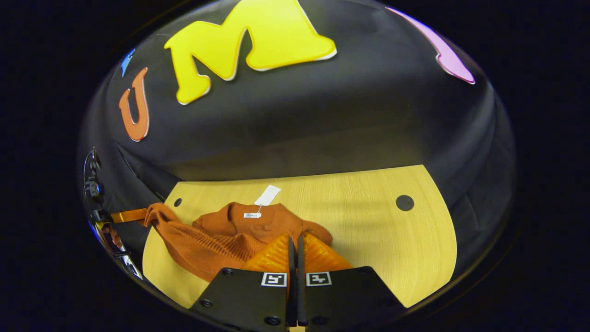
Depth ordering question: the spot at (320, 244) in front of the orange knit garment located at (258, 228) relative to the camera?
Yep.
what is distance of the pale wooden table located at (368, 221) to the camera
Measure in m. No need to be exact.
Roughly 0.31 metres.
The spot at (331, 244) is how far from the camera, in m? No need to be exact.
Roughly 0.29 metres.
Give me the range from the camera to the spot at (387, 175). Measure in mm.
Roughly 396 millimetres.
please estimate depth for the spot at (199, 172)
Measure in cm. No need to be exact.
Roughly 48 centimetres.
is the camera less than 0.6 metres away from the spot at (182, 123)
Yep.
